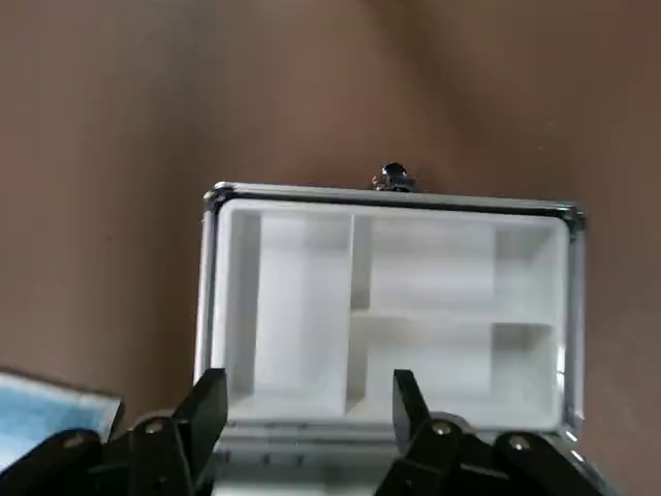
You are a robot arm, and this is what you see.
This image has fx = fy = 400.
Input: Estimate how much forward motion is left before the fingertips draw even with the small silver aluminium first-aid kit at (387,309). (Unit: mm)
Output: 133 mm
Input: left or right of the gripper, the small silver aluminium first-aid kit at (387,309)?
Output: Right
